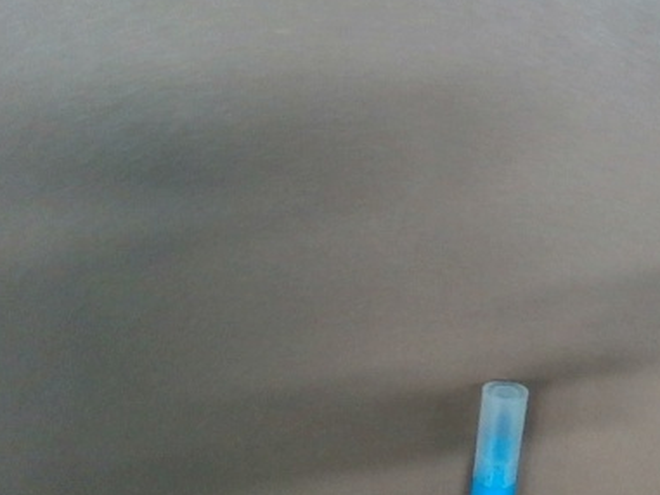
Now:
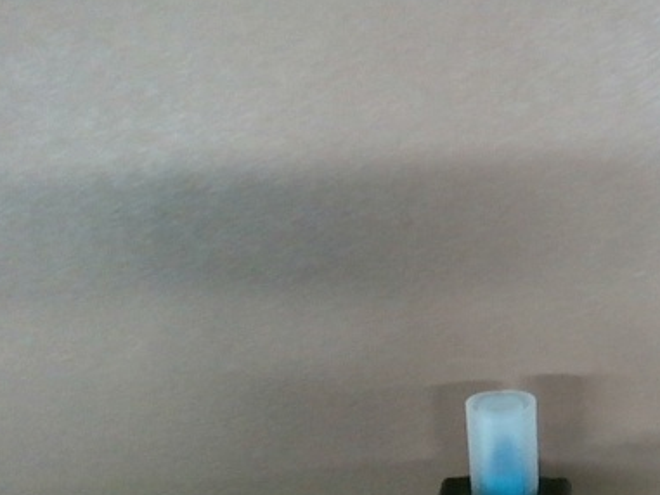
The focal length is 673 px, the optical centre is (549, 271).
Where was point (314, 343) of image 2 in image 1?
[436, 290]
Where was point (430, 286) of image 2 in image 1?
[520, 237]
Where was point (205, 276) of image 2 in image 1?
[348, 251]
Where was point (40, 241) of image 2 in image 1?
[215, 241]
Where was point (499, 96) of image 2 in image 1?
[560, 91]
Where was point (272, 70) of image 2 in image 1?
[385, 89]
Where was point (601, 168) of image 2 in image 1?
[639, 136]
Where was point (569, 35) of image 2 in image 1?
[608, 40]
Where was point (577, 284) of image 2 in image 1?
[627, 222]
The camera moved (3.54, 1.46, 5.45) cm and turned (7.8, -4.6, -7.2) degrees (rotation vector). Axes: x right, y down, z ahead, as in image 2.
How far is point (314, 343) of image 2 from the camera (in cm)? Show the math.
Match in image 1: (436, 290)
Lens distortion: small
With the camera's turn undone = (436, 290) rotated by (-7.8, 4.6, 7.2) degrees = (483, 371)
Disparity in x = 483 - 314 = 169 px
Pixels from centre = 483 - 549 = -66 px
Depth = (focal length × move right - pixels from centre × move ahead) / disparity = (673 × 3.54 - (-66) × 5.45) / 169 = (2382.42 - (-359.7)) / 169 = 2742.12 / 169 = 16.2 cm
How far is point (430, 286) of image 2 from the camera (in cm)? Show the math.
Match in image 1: (520, 237)
Lens distortion: small
With the camera's turn undone = (520, 237) rotated by (-7.8, 4.6, 7.2) degrees = (573, 329)
Disparity in x = 573 - 430 = 143 px
Pixels from centre = 573 - 549 = 24 px
Depth = (focal length × move right - pixels from centre × move ahead) / disparity = (673 × 3.54 - 24 × 5.45) / 143 = (2382.42 - 130.8) / 143 = 2251.62 / 143 = 15.7 cm
